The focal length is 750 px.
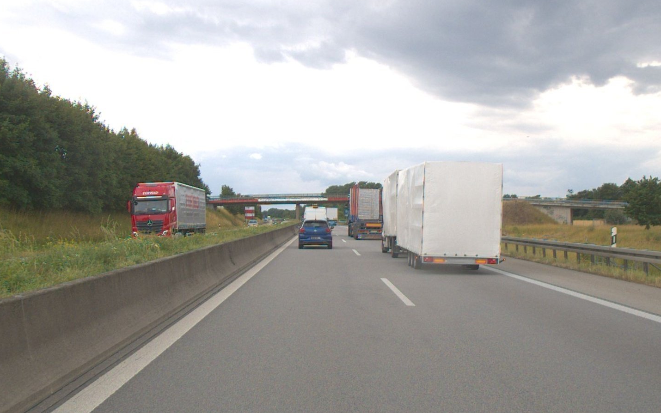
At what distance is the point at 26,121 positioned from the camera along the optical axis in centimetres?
5518

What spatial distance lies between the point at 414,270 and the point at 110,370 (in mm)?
15143

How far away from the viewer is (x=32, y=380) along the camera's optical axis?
6.11 metres

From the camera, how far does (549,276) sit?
19.5 meters

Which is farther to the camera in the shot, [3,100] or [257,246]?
[3,100]

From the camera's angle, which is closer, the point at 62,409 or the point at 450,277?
the point at 62,409

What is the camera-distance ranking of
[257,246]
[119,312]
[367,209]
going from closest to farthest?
1. [119,312]
2. [257,246]
3. [367,209]

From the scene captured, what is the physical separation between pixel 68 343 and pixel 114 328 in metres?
1.38

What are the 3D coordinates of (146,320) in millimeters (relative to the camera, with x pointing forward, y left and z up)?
(9939, 2444, -1451)

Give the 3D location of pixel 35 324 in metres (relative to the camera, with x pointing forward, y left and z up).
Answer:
(6.64, 2.61, -1.00)

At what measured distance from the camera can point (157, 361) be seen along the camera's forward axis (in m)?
7.93

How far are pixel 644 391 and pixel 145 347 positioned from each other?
5378 mm

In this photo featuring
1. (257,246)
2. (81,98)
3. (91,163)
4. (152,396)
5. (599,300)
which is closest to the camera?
(152,396)

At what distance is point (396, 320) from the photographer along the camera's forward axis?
11033mm

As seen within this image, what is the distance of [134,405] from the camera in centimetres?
608

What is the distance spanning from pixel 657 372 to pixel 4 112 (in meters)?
56.5

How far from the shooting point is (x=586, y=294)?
588 inches

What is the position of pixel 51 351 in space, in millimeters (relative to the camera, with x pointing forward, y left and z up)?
(6837, 2550, -1267)

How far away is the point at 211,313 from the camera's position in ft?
39.0

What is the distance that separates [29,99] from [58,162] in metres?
6.53

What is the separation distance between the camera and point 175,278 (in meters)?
12.8

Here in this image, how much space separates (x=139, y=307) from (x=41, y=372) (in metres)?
3.71
